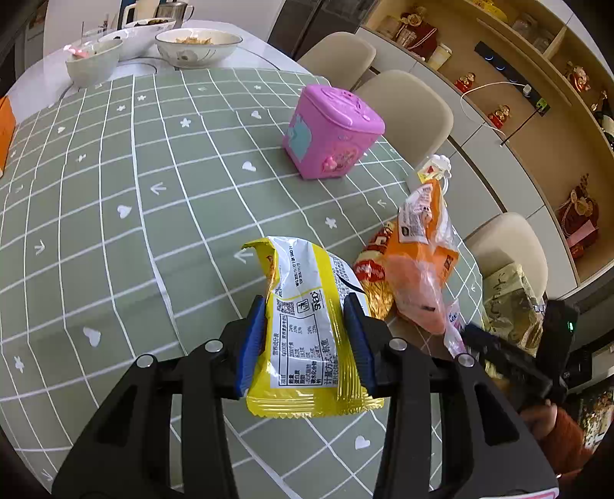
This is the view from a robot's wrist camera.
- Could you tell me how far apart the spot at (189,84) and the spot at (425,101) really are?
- 0.814 m.
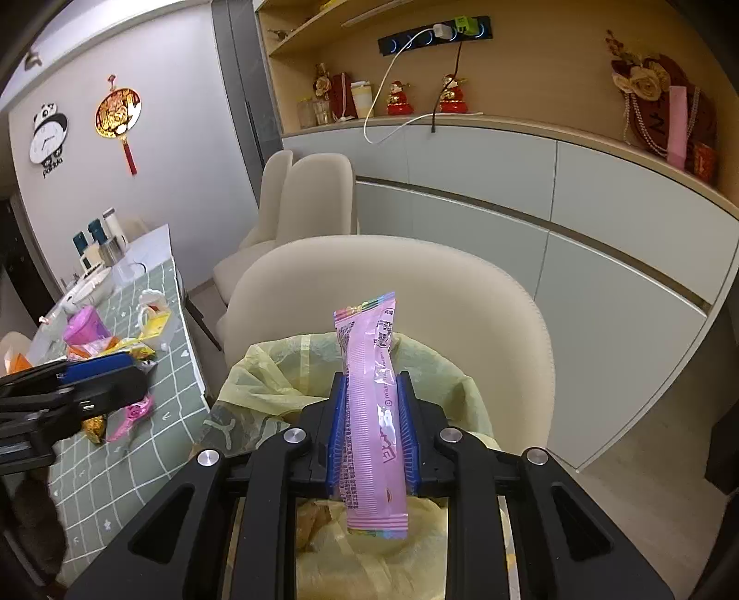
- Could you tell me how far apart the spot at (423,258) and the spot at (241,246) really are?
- 1.444 m.
